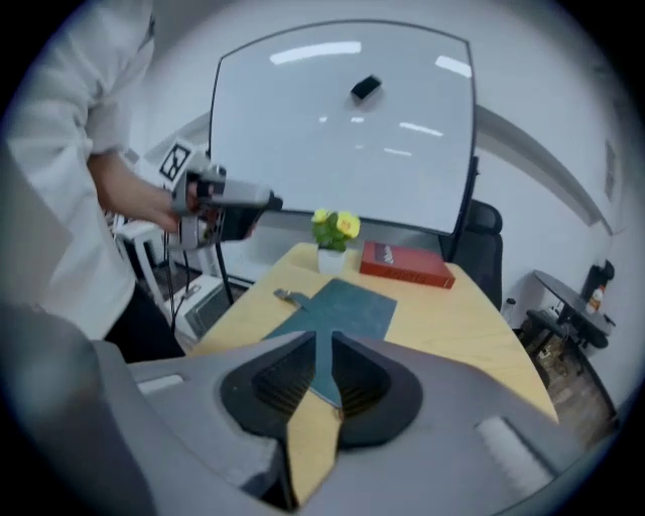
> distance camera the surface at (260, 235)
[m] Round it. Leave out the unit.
1.05
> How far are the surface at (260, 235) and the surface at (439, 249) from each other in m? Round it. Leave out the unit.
1.16
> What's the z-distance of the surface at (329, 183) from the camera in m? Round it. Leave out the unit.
0.55
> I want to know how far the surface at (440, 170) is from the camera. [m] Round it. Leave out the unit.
0.42
